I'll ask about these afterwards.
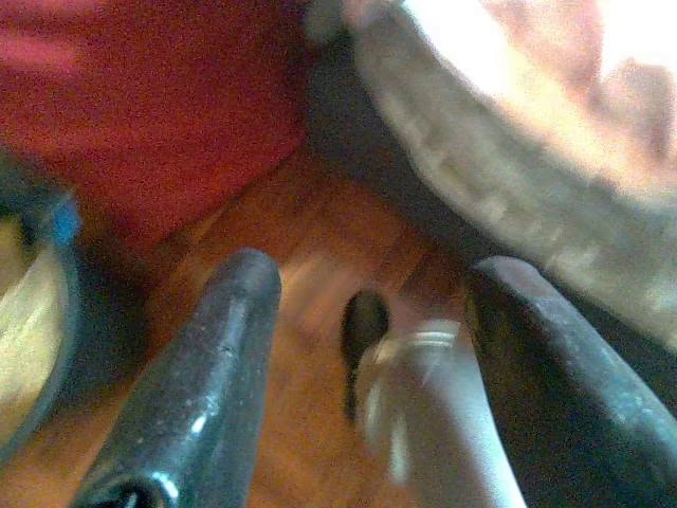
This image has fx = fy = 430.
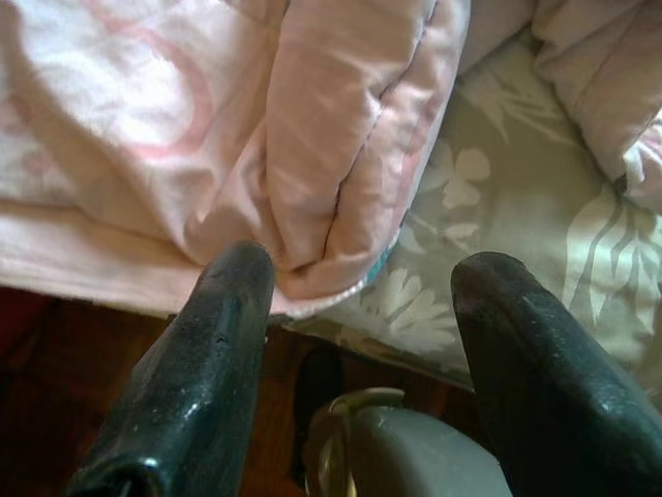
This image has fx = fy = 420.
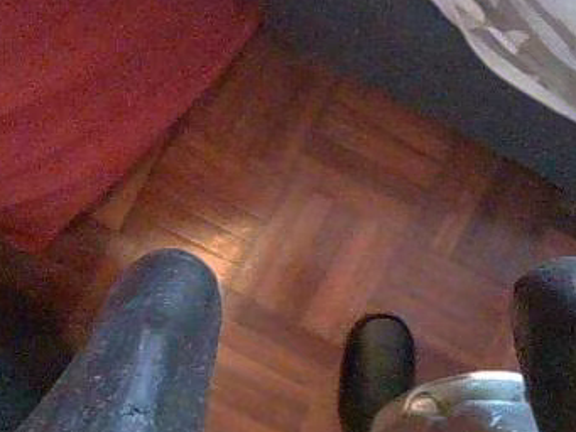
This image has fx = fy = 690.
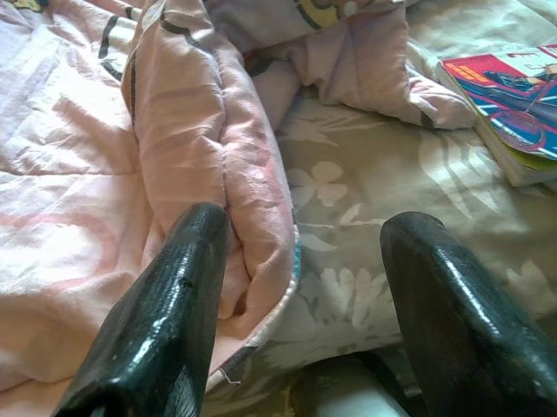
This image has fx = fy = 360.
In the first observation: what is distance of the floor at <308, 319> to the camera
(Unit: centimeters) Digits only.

65.0

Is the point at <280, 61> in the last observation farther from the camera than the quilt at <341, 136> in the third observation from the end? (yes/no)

yes

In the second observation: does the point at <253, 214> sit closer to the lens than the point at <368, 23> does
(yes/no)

no

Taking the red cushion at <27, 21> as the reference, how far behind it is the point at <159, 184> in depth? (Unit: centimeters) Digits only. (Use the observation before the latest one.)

27.5

